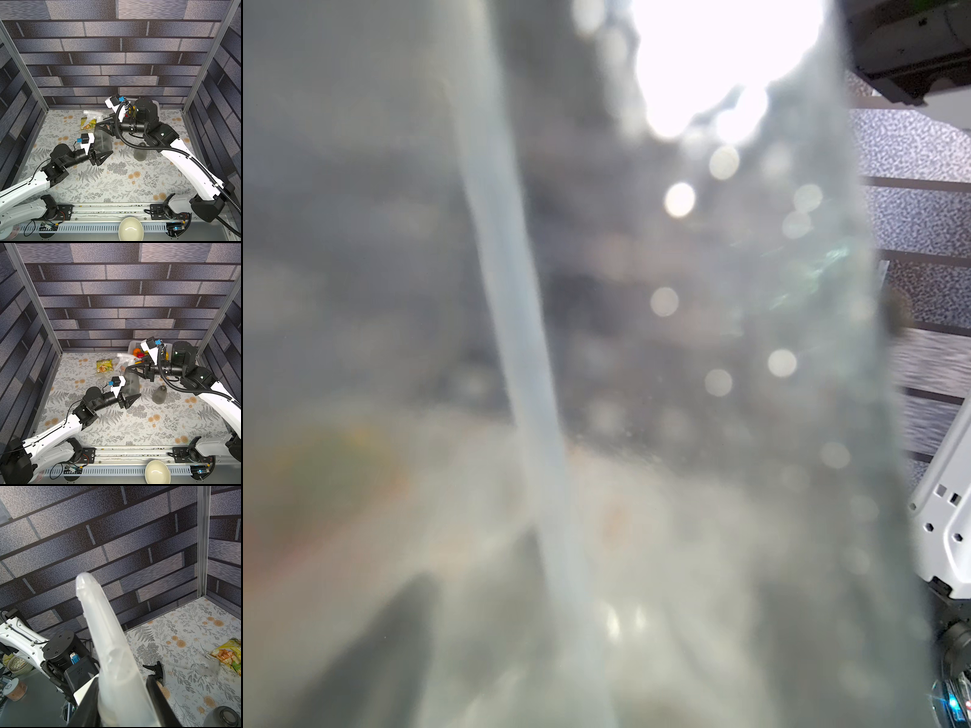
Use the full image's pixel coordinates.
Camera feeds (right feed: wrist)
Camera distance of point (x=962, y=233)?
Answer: approximately 0.55 metres
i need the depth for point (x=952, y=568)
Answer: approximately 0.32 metres
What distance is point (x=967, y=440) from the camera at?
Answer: approximately 0.33 metres
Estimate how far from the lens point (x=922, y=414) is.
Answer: approximately 0.62 metres
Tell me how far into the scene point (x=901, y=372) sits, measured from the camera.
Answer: approximately 0.61 metres
